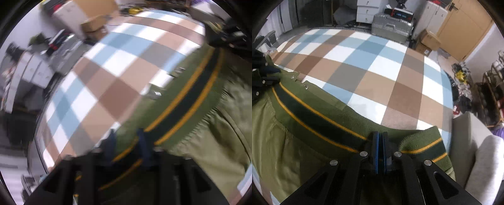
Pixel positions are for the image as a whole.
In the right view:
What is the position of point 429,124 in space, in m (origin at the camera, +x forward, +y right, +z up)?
(0.172, 0.097, -0.029)

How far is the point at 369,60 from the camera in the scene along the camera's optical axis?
0.208 m

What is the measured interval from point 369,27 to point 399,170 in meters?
1.546

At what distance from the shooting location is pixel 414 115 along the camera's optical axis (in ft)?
0.566

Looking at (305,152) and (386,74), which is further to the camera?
(386,74)

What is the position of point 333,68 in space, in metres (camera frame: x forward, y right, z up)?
(0.184, -0.103, 0.090)

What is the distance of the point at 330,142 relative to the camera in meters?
0.122

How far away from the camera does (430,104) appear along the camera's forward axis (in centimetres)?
19.0

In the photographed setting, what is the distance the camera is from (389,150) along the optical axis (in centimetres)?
9.0

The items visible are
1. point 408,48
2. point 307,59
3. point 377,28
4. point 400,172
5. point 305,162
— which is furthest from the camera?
point 377,28

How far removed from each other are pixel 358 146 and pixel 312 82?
0.524ft

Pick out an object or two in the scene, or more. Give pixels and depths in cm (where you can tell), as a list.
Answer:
- checked cloth (378, 63): 20.9 cm
- grey cushioned seat (480, 149)
- silver suitcase (391, 30): 84.6 cm
- olive green jacket (283, 141)

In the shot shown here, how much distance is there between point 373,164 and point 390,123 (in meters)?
0.092

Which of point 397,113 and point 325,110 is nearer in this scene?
point 325,110

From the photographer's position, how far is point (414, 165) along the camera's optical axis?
6.9cm

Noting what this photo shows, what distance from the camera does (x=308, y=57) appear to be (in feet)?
0.612

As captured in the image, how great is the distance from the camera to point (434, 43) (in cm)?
72.3

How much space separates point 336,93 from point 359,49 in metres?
0.146
